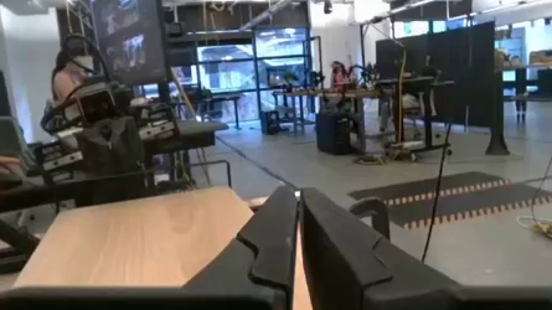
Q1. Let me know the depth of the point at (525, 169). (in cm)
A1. about 359.2 cm

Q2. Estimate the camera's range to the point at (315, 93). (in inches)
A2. about 192.9 in

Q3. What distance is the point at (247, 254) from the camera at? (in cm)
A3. about 6.8 cm

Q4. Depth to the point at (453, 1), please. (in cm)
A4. about 523.3 cm

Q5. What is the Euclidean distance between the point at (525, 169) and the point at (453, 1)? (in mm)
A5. about 2697 mm

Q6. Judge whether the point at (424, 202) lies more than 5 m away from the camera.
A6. no

